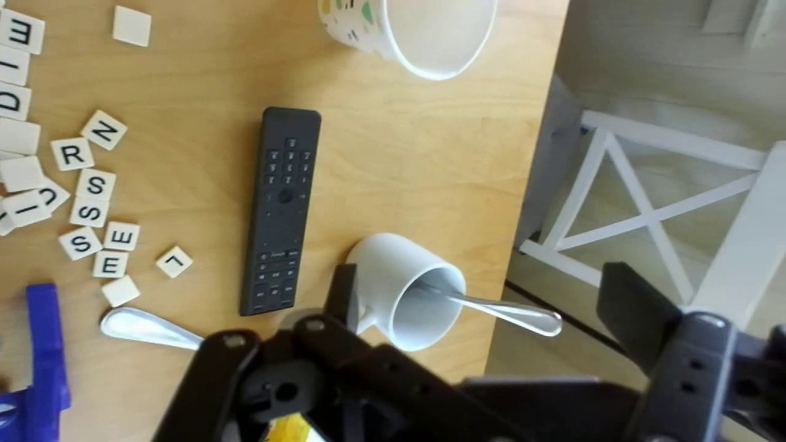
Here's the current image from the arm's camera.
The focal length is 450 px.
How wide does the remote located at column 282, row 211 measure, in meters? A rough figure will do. Best guess: 0.04 m.
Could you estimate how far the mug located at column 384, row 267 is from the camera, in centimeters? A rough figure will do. Around 39 cm.
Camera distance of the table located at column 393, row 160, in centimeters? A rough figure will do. It's 43 cm away.
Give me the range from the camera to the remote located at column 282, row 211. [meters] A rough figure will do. It's about 0.36 m away.
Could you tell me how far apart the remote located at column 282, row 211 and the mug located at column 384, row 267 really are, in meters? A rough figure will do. Looks like 0.10 m.
